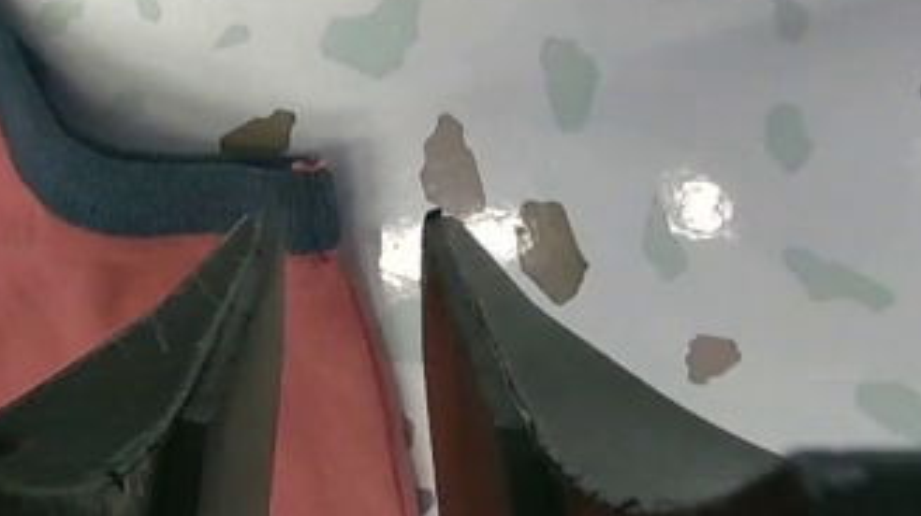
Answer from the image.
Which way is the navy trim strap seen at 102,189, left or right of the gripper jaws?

Left.

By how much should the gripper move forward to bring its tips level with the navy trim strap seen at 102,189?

46 mm.

